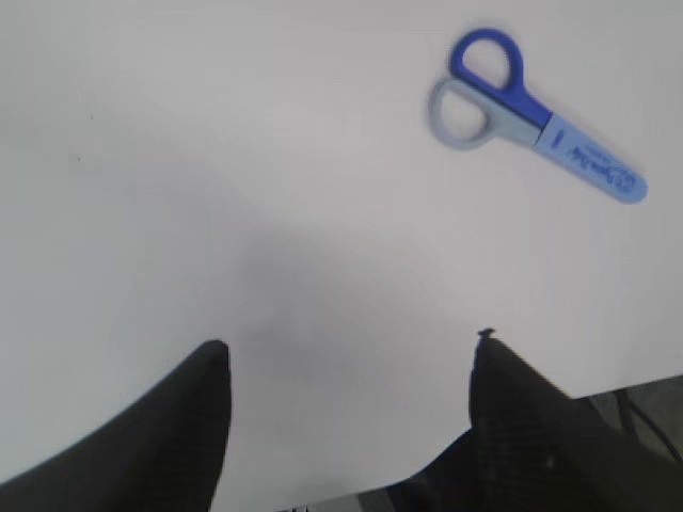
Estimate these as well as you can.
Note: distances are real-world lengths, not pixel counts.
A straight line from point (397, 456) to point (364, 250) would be 11.1 centimetres long.
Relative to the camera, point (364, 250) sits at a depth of 24.7 centimetres.
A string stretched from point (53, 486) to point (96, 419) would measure 19.4 centimetres.
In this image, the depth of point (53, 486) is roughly 6.6 centimetres.
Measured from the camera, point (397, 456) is 27.2 centimetres away.
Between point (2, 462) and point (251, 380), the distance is 11.2 centimetres.
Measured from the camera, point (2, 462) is 23.3 centimetres away.
